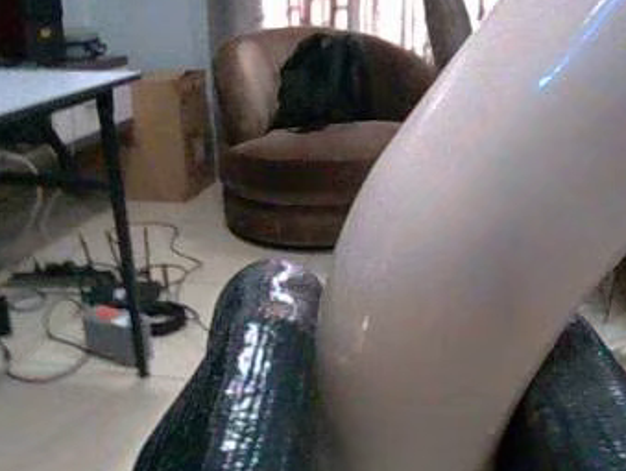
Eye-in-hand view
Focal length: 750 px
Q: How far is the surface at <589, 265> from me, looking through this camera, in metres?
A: The surface at <589, 265> lies at roughly 0.064 m from the camera.
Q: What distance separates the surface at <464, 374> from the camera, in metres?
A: The distance from the camera to the surface at <464, 374> is 0.065 m.
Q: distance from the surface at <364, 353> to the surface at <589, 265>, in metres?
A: Going straight from the surface at <364, 353> to the surface at <589, 265> covers 0.021 m.
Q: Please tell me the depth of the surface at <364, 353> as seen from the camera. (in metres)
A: From the look of it, the surface at <364, 353> is 0.069 m from the camera.
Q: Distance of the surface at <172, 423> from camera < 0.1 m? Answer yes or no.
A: Yes
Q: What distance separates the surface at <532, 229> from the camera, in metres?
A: The camera is separated from the surface at <532, 229> by 0.061 m.
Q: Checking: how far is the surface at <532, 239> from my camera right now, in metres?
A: The image puts the surface at <532, 239> at a depth of 0.061 m.
